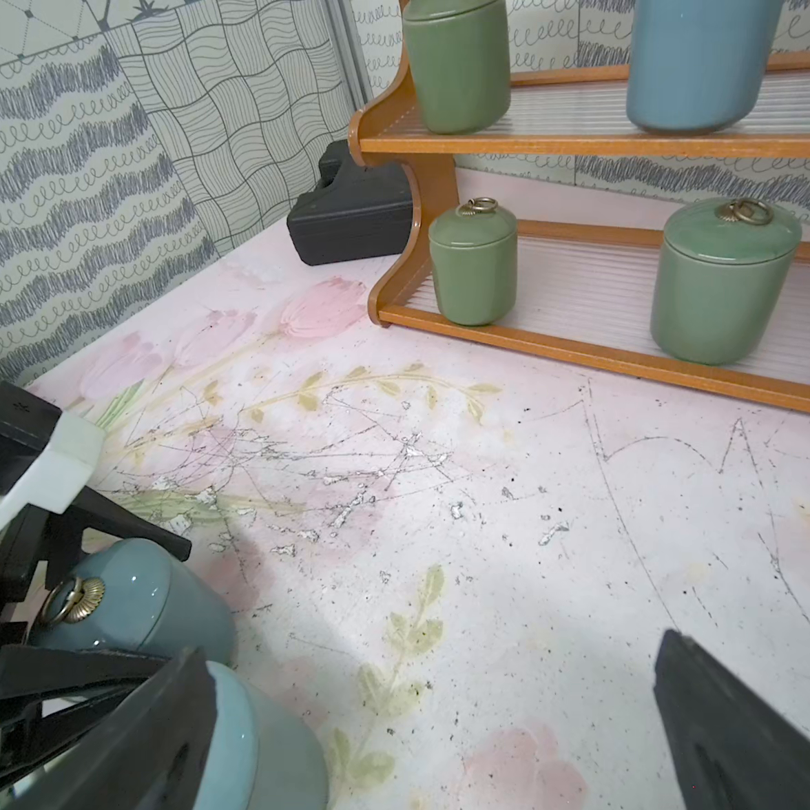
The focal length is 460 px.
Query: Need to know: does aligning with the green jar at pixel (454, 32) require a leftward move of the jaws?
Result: No
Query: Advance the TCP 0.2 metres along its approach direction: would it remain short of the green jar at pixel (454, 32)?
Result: Yes
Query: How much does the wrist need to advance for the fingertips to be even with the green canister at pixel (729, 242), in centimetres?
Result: Roughly 24.3 centimetres ahead of the tips.
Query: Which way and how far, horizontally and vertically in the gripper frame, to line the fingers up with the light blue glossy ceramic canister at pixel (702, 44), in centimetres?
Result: It's 14.3 centimetres right and 13.8 centimetres up.
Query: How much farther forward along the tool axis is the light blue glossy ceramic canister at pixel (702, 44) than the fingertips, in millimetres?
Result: Approximately 241 millimetres.
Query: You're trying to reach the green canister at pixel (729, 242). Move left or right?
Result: Should be right.
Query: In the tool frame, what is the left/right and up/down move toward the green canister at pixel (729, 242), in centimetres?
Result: It's 18.6 centimetres right and 4.2 centimetres up in the gripper's frame.
